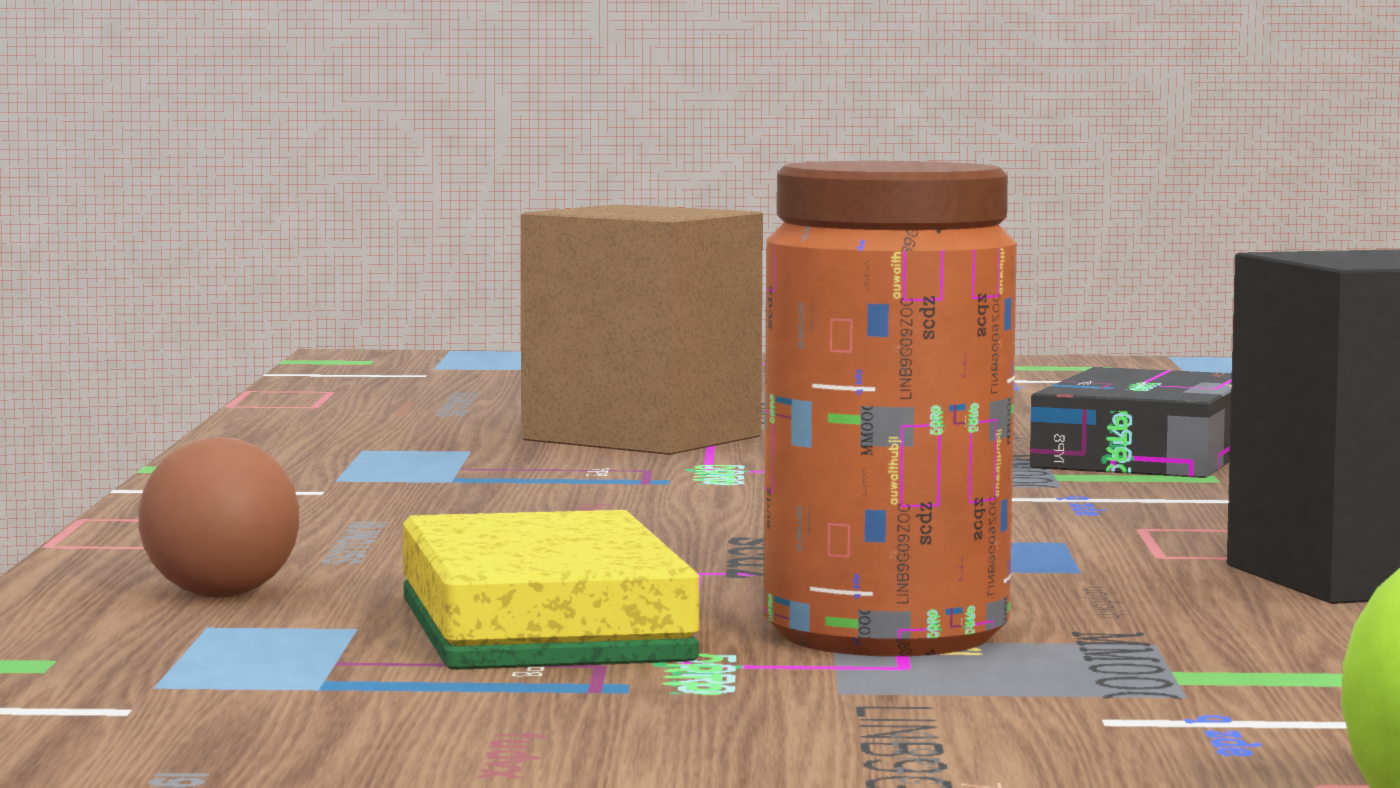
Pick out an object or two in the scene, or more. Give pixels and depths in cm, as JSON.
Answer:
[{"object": "box", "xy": [1133, 422], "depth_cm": 118.4}, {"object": "sponge", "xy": [548, 590], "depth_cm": 83.8}]

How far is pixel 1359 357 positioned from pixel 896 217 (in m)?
0.166

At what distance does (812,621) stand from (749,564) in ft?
0.451

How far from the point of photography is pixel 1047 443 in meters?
1.196

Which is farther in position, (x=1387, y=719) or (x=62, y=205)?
(x=62, y=205)

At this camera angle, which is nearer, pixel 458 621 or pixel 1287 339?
pixel 458 621

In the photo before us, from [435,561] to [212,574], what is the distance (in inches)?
3.42

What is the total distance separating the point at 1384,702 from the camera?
0.641 m

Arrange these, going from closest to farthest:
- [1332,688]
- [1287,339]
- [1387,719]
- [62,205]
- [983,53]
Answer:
[1387,719], [1332,688], [1287,339], [62,205], [983,53]

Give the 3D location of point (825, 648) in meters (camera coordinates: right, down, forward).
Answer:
(0.033, 0.067, 0.862)

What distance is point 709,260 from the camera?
1239 millimetres

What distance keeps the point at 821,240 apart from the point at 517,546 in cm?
11.9

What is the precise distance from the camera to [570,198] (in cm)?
429.5

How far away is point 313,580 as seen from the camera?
3.158ft

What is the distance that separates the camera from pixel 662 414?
122.7cm

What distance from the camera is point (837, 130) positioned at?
14.377 ft

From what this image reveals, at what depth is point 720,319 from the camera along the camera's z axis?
1.249 m

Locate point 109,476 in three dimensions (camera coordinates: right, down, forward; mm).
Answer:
(-756, 106, 4177)
